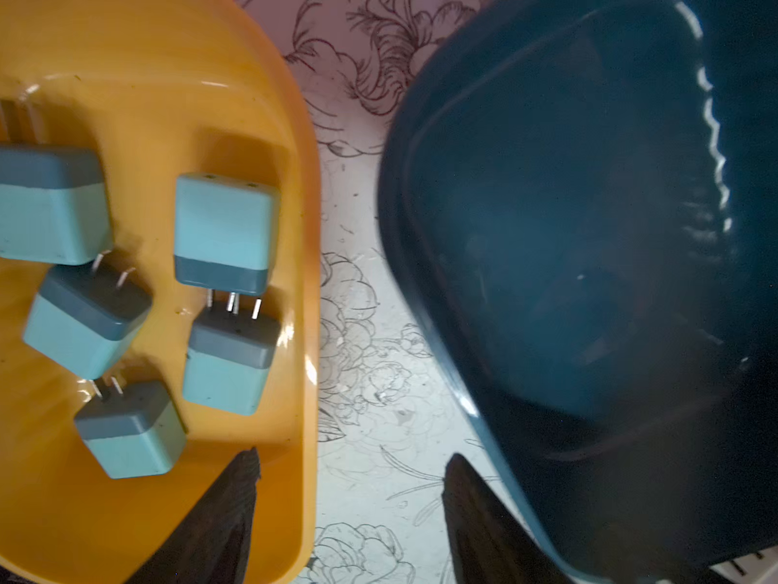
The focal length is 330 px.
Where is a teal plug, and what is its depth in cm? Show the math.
Position in the image: (130, 427)
Endpoints: (111, 388), (151, 475)
Span in pixels = √((151 − 111)² + (475 − 388)²) = 96 px
Real span ≈ 5.3 cm
Distance from the camera = focal length × real span ÷ span in pixels = 330 × 5.3 ÷ 96 = 18.2 cm
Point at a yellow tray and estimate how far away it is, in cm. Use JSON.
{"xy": [162, 82], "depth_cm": 14.4}
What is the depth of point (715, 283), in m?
0.169
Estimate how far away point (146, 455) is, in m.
0.185
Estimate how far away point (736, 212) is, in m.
0.154
